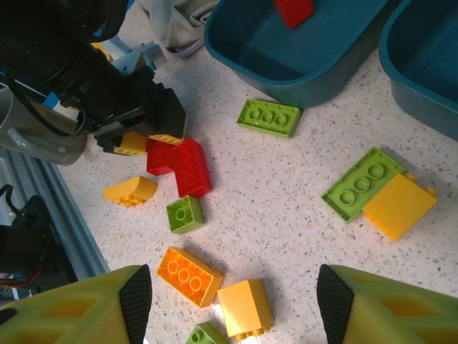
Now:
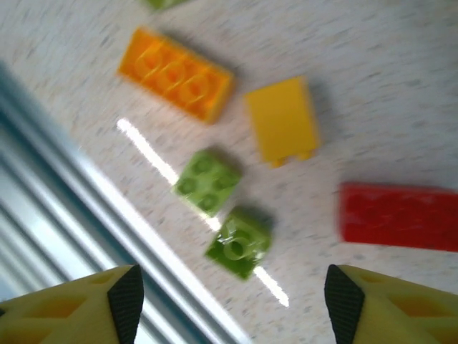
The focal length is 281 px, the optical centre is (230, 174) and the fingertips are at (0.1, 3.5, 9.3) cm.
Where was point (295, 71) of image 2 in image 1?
[259, 269]
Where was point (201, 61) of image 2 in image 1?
[201, 266]
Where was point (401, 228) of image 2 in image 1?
out of view
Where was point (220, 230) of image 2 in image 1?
out of view
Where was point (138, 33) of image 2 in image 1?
[169, 249]
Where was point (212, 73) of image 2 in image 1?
[207, 273]
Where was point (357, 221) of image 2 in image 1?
out of view
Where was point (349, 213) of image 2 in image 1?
out of view
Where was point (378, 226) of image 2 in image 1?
out of view
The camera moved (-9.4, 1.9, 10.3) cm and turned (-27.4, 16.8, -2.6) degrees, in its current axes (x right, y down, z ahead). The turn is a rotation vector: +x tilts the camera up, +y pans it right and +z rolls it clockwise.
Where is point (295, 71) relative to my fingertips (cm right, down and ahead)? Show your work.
Match in image 1: (259, 269)
Lens distortion: small
Corrected for the turn = (259, 269) rotated by (27.4, -16.8, 2.6) degrees = (174, 130)
Disparity in x = 174 - 295 = -121 px
Pixels from centre = 174 - 230 = -56 px
Depth = (focal length × move right - pixels from centre × move ahead) / disparity = (281 × (-9.4) - (-56) × 10.3) / (-121) = (-2641.4 - (-576.8)) / (-121) = -2064.6 / (-121) = 17.1 cm
Right of the camera = (x - centre x) × depth / focal length = (295 - 230) × 17.1 / 281 = 4.0 cm
Down from the camera = (y - centre y) × depth / focal length = (71 - 174) × 17.1 / 281 = -6.3 cm
Offset = (right, down, depth) - fingertips = (4.0, -6.3, 17.1) - (0.1, 3.5, 9.3) = (3.9, -9.8, 7.8) cm
Between the fingers? no
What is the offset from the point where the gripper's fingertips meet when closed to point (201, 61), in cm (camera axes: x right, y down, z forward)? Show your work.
Match in image 1: (201, 266)
Lens distortion: small
Corrected for the turn = (201, 266) rotated by (27.4, -16.8, 2.6) degrees = (113, 125)
Disparity in x = 113 - 201 = -88 px
Pixels from centre = 113 - 230 = -117 px
Depth = (focal length × move right - pixels from centre × move ahead) / disparity = (281 × (-9.4) - (-117) × 10.3) / (-88) = (-2641.4 - (-1205.1)) / (-88) = -1436.3 / (-88) = 16.3 cm
Right of the camera = (x - centre x) × depth / focal length = (201 - 230) × 16.3 / 281 = -1.7 cm
Down from the camera = (y - centre y) × depth / focal length = (61 - 174) × 16.3 / 281 = -6.6 cm
Offset = (right, down, depth) - fingertips = (-1.7, -6.6, 16.3) - (0.1, 3.5, 9.3) = (-1.8, -10.1, 7.0) cm
Between the fingers? no
